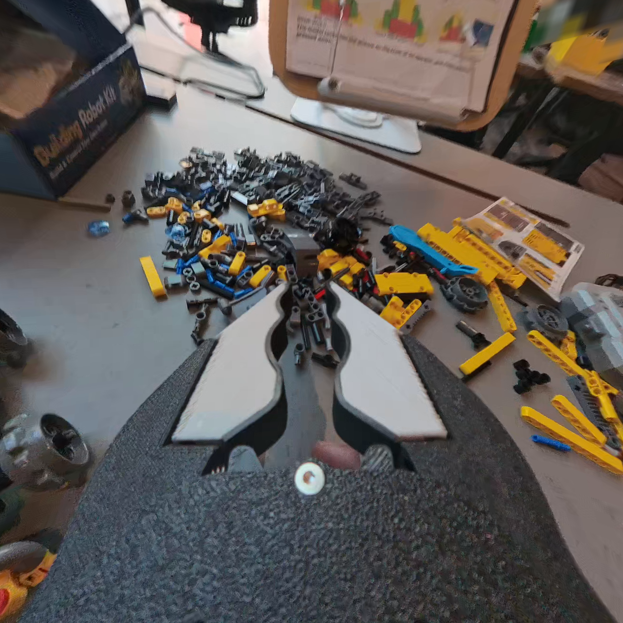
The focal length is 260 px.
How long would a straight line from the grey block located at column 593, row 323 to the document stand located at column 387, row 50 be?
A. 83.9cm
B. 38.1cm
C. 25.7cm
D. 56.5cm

B. 38.1cm

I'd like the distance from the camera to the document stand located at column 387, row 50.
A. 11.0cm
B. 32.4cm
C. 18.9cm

B. 32.4cm

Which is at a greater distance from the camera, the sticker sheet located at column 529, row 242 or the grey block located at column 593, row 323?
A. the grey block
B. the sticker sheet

B. the sticker sheet

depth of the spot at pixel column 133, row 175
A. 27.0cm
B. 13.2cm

A. 27.0cm

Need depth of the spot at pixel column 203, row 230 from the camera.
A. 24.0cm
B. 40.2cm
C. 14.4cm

A. 24.0cm

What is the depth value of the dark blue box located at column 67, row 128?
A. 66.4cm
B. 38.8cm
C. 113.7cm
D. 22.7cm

D. 22.7cm

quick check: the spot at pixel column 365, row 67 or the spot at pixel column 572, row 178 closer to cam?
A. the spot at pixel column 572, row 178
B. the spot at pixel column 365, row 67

B. the spot at pixel column 365, row 67

